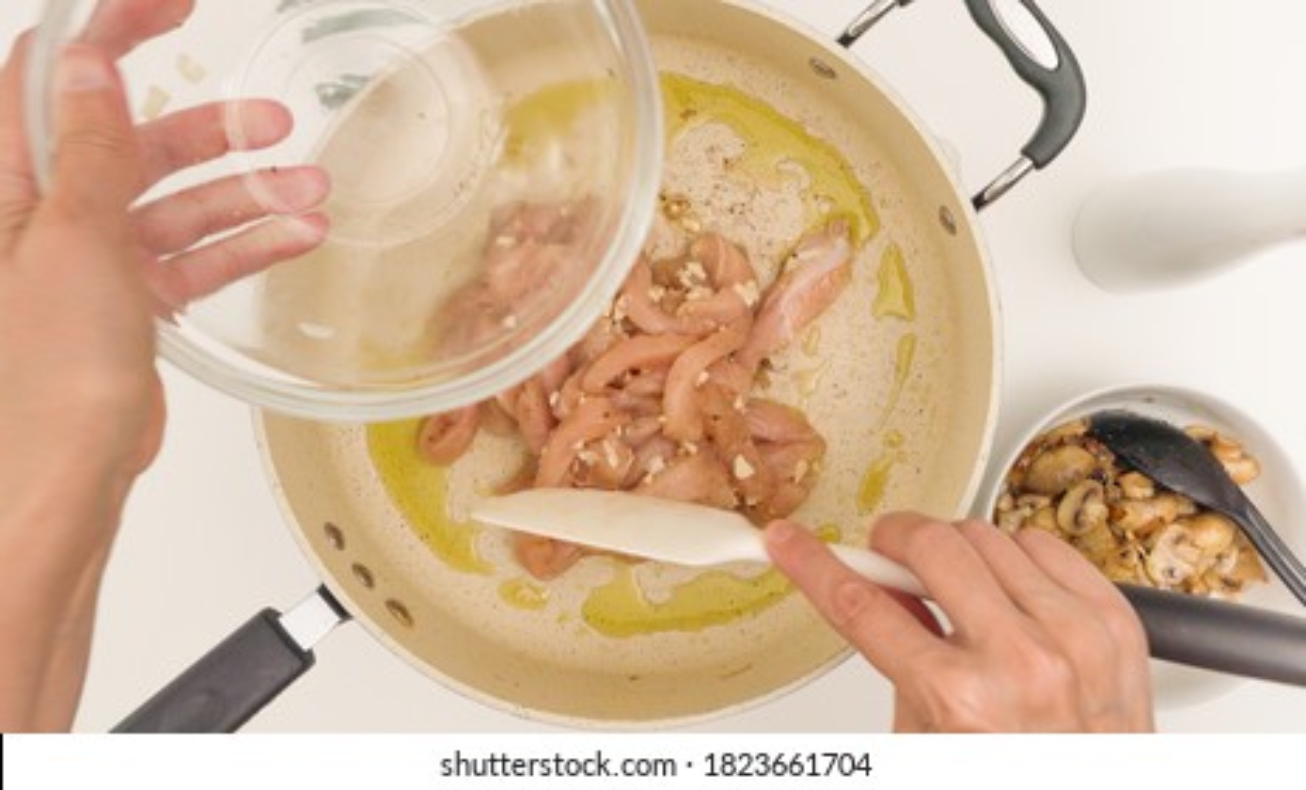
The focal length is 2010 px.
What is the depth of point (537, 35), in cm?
77.0
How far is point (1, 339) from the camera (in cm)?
66.4
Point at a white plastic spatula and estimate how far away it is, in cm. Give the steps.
Location: (664, 529)
Opposite edges: (478, 506), (918, 579)
Span in the image = sqrt((918 - 478)^2 + (579 - 506)^2) = 446 px
True span: about 17.0 cm
Distance from the camera = focal length * true span / span in the image = 2010 * 17.0 / 446 = 76.6 cm
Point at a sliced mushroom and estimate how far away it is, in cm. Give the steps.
Location: (1059, 469)
Opposite edges: (1025, 483), (1093, 455)
Span in the image = sqrt((1093 - 1025)^2 + (483 - 455)^2) = 74 px
True span: about 3.0 cm
Distance from the camera = focal length * true span / span in the image = 2010 * 3.0 / 74 = 81.5 cm
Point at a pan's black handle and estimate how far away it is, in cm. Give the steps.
Location: (241, 672)
Opposite edges: (117, 732), (339, 608)
Span in the image = sqrt((339 - 117)^2 + (732 - 608)^2) = 254 px
True span: about 9.5 cm
Distance from the camera = focal length * true span / span in the image = 2010 * 9.5 / 254 = 75.2 cm
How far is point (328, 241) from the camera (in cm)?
76.4
